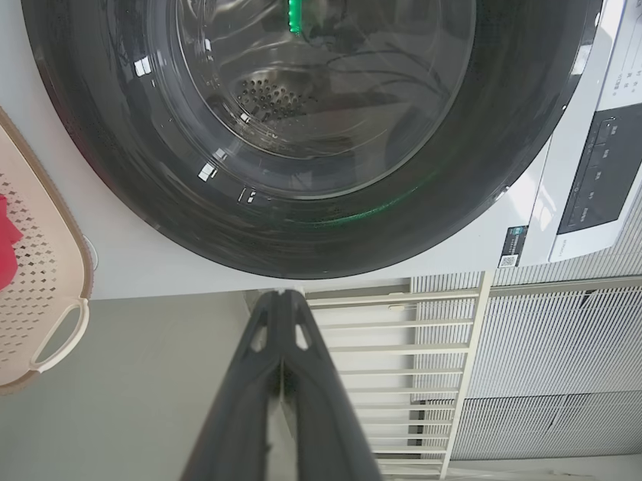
farther target (the surface at x=620, y=37, the surface at x=406, y=54): The surface at x=620, y=37.
depth at the surface at x=368, y=255: 48.4 cm.
real distance the surface at x=368, y=255 to the surface at x=26, y=232: 45.7 cm.
